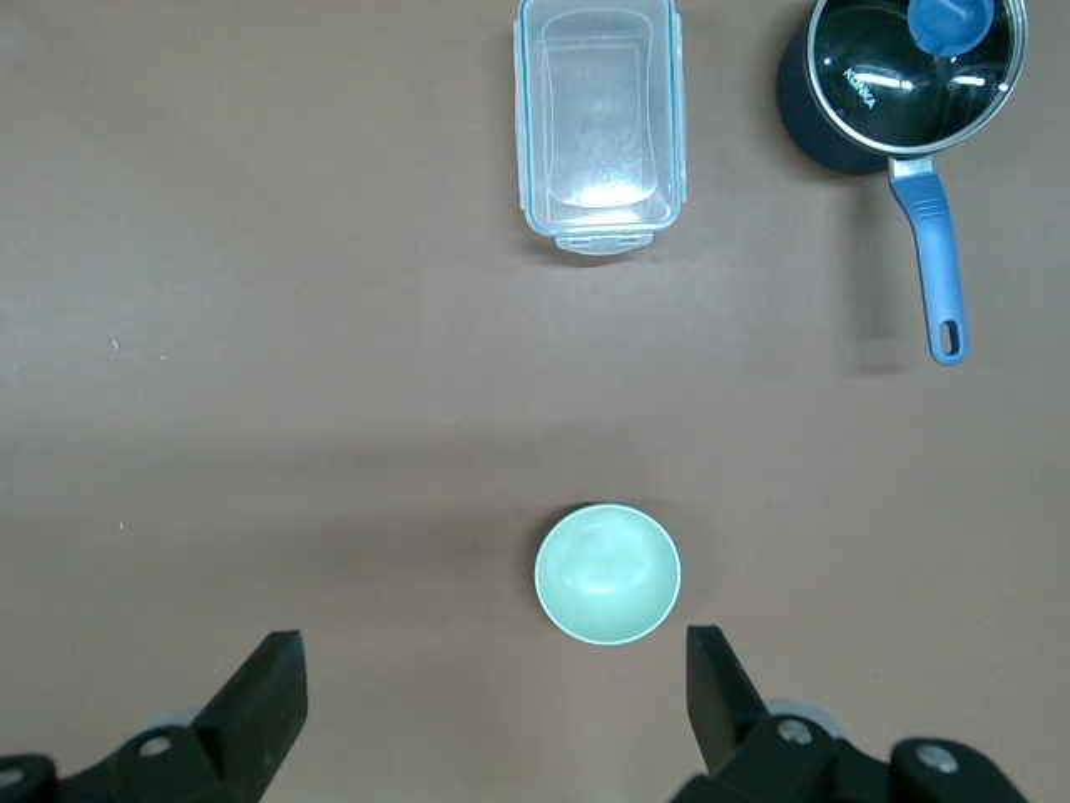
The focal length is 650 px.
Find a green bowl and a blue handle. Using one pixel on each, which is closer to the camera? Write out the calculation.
Green bowl: pixel (607, 564), depth ≈ 63.8 cm
Blue handle: pixel (920, 191), depth ≈ 52.6 cm
Depths: 52.6 < 63.8
Closer to the camera: blue handle
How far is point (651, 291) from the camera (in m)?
0.62
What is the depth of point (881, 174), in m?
0.60
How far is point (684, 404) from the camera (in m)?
0.63
